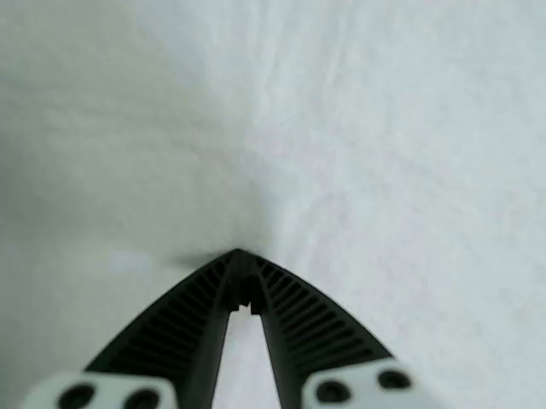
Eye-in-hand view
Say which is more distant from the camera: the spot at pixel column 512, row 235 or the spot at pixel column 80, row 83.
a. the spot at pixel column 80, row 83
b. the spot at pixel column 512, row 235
b.

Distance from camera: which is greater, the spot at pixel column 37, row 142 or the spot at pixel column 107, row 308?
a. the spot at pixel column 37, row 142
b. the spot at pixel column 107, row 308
b.

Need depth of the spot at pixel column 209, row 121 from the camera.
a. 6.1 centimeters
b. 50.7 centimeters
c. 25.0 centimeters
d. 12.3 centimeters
d.

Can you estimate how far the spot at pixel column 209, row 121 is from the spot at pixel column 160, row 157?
1.9 centimeters

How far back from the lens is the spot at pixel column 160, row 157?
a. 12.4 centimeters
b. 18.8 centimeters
a.

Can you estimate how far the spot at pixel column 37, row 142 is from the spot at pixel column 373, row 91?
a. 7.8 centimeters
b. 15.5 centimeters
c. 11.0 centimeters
c.

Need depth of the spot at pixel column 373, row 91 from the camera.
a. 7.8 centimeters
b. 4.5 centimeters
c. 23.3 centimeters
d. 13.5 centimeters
d.

